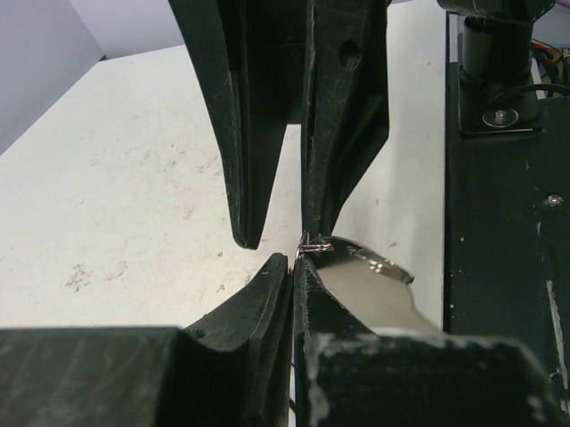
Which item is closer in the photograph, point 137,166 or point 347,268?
point 347,268

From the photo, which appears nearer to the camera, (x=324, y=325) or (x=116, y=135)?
(x=324, y=325)

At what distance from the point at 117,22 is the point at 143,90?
0.274 m

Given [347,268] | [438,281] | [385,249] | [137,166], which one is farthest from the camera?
[137,166]

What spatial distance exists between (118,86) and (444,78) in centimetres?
56.5

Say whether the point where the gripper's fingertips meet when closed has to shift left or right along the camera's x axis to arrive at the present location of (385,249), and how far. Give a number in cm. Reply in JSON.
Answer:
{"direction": "right", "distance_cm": 7.7}

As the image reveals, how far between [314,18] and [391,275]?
9.9 cm

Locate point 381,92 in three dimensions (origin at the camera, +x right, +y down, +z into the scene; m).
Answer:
(0.044, -0.054, 0.172)

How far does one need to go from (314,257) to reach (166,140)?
17.08 inches

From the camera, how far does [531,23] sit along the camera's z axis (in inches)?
13.10

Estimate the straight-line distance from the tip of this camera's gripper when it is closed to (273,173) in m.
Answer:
0.058

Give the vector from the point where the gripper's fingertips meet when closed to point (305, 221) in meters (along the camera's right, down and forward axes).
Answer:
(0.005, -0.016, 0.007)

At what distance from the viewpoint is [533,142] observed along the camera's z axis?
0.325m

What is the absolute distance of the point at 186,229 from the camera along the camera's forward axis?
396 millimetres

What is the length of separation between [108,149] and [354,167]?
0.481 meters

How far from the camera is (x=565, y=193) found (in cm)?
28.3

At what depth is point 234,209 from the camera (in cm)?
16.6

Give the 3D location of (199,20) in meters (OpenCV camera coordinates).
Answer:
(-0.032, -0.073, 0.148)

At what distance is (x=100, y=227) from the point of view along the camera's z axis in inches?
17.55

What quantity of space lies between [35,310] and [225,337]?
40.1 cm

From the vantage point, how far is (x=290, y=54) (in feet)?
0.563

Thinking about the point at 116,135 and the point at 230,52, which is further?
the point at 116,135

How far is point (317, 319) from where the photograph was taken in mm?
83

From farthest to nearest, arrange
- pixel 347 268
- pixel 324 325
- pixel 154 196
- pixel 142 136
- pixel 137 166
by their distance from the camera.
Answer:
1. pixel 142 136
2. pixel 137 166
3. pixel 154 196
4. pixel 347 268
5. pixel 324 325

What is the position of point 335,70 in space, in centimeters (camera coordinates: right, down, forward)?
(1.9, -5.2, 14.1)

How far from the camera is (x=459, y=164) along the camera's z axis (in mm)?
338

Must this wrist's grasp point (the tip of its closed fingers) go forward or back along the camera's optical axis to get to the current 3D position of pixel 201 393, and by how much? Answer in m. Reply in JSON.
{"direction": "back", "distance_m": 0.104}
